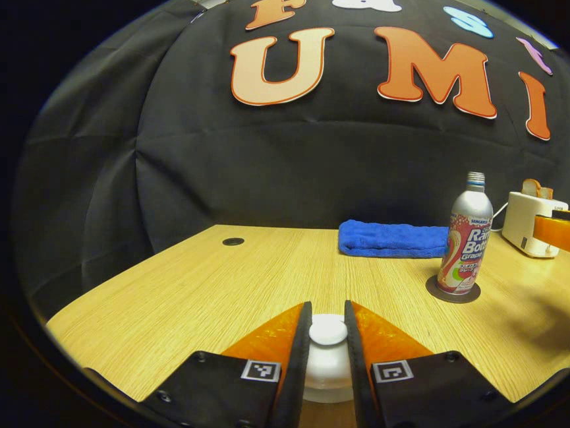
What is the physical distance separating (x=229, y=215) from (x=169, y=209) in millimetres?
225

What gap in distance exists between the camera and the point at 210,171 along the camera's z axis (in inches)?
23.85

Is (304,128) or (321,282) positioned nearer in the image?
(321,282)

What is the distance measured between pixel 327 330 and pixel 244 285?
0.240m

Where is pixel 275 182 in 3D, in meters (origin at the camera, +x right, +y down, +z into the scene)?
(-0.028, -0.101, 0.589)

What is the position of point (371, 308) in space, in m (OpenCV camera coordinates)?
(0.111, 0.143, 0.237)

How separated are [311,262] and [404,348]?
1.112 ft

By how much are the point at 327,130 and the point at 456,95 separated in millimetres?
390

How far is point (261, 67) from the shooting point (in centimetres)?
47.9

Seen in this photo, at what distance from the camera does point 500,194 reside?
382mm

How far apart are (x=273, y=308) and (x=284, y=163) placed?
1.410ft

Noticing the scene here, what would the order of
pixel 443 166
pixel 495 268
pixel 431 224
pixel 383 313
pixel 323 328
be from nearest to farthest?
pixel 323 328
pixel 383 313
pixel 495 268
pixel 443 166
pixel 431 224

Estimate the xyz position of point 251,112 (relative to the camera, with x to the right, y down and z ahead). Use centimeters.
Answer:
(-10.8, -32.4, 53.3)

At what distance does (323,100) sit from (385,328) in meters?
0.563

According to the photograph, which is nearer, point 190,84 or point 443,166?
point 443,166

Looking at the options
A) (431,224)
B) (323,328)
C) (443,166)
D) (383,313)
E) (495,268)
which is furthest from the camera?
(431,224)

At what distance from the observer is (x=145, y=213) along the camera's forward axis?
64.5cm

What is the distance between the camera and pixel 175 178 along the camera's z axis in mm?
613

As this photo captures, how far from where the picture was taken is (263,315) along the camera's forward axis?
241mm

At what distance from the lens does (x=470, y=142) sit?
1.197 feet

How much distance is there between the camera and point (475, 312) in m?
0.165

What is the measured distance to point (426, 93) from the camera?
37.2cm
